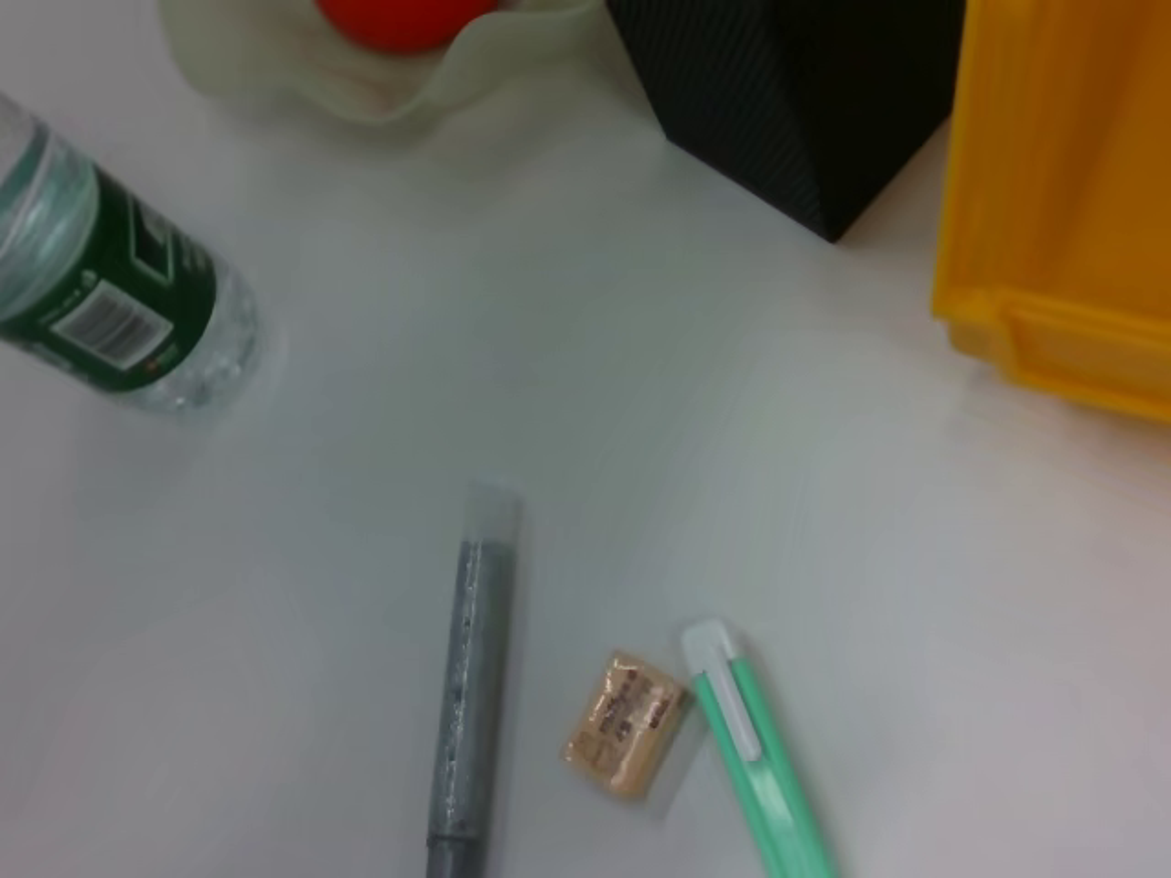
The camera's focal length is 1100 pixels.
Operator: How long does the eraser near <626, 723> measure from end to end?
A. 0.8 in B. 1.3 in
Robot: B. 1.3 in
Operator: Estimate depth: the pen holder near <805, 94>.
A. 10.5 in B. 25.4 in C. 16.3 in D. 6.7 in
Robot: A. 10.5 in
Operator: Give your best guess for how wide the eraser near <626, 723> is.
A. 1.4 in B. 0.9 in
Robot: B. 0.9 in
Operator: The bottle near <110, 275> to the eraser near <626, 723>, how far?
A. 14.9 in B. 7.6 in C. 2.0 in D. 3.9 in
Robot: B. 7.6 in
